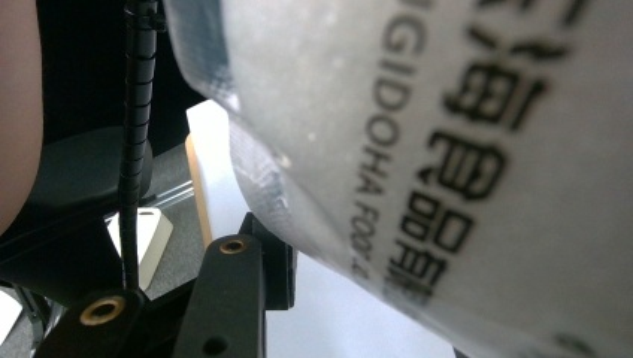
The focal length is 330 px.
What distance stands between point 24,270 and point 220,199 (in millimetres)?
145

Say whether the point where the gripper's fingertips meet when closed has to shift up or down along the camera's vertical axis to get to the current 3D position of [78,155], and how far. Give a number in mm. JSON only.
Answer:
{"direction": "up", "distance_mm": 26}

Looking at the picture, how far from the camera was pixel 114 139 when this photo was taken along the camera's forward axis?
253 millimetres

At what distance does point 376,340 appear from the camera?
0.177m

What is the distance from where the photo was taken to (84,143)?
0.818 feet

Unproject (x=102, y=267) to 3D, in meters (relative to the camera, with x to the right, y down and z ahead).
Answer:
(-0.172, 0.071, 0.260)

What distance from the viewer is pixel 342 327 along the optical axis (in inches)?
7.31

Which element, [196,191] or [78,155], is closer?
[78,155]

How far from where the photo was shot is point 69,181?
0.221 meters

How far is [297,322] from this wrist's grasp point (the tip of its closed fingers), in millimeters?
114

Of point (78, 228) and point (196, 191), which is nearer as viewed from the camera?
point (78, 228)

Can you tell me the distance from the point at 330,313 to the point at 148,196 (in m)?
1.269

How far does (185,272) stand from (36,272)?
2.826 ft

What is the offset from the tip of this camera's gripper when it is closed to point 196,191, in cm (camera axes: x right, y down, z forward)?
(-11.4, 0.2, 17.3)

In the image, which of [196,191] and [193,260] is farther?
[193,260]

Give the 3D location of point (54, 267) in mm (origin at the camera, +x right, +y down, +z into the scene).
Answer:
(-195, 66, 241)

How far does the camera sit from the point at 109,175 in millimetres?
224

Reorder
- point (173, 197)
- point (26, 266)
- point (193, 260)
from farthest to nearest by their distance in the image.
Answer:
point (173, 197) > point (193, 260) > point (26, 266)

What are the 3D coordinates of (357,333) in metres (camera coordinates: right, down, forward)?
(0.024, 0.087, 0.182)

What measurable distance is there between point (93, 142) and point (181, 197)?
104.9 centimetres

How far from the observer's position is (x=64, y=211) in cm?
21.2

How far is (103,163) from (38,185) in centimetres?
4.0

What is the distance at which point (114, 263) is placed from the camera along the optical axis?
0.264 metres

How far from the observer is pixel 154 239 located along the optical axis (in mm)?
1060

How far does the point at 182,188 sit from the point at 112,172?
3.573ft

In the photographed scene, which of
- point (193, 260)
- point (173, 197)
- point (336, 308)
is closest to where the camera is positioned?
point (336, 308)
